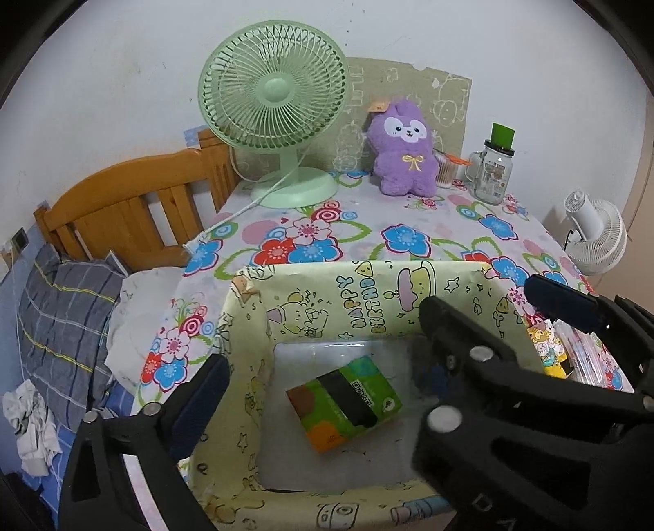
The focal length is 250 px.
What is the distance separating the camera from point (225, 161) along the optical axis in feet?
1.589

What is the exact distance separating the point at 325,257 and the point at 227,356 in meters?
0.220

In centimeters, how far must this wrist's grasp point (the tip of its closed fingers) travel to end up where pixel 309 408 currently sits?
6.1

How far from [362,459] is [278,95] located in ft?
1.318

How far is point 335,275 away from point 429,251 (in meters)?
0.224

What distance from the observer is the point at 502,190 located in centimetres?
43.5

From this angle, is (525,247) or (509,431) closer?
(509,431)

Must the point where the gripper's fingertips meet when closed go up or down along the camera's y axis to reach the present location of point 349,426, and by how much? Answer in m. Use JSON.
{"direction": "down", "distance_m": 0.062}

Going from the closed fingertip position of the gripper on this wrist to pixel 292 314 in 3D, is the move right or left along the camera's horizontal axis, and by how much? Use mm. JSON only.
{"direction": "left", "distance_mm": 29}

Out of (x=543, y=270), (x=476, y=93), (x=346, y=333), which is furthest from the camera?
(x=476, y=93)

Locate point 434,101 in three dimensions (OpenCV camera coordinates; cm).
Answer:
(24.3, -42.7, 43.0)

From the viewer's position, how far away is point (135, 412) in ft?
0.561

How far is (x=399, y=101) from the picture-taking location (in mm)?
436

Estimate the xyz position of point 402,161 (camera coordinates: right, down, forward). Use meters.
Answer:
(0.138, -0.238, 0.424)

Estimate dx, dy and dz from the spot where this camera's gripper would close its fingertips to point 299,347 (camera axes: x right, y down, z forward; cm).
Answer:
(-2.7, 2.2, 9.2)

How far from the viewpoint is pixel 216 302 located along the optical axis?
27.8 centimetres

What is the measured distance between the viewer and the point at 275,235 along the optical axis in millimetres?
369

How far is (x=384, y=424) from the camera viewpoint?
17.5 cm

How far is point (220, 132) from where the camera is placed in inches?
11.56

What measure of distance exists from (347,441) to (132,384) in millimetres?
387

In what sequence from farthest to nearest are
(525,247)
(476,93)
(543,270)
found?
(476,93) > (525,247) > (543,270)

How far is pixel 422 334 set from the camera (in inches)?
8.62

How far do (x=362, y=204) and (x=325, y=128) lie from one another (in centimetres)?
15.5

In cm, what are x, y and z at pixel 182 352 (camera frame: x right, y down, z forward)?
(-15.5, 7.1, 22.7)

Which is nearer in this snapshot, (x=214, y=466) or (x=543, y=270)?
(x=214, y=466)

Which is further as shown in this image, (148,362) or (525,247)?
(525,247)

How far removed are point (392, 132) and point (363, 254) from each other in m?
0.282
